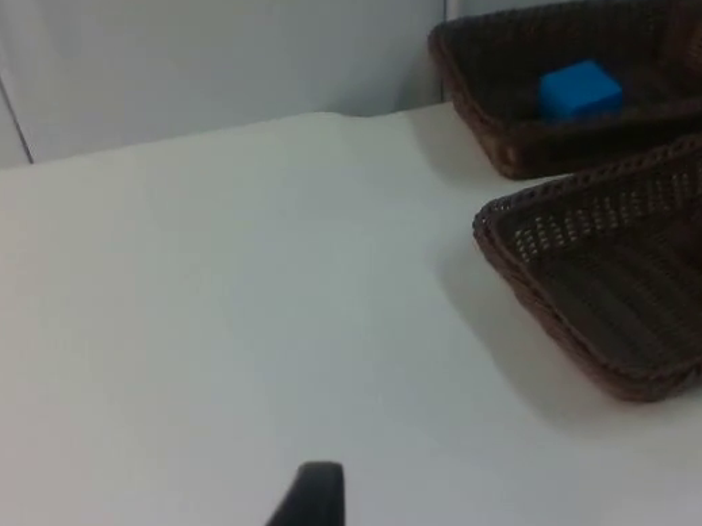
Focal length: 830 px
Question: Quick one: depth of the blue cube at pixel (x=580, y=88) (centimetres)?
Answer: 69.0 cm

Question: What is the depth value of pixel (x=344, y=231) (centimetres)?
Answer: 67.3 cm

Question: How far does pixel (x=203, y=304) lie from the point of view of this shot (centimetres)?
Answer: 61.9 cm

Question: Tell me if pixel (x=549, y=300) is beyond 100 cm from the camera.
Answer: nope

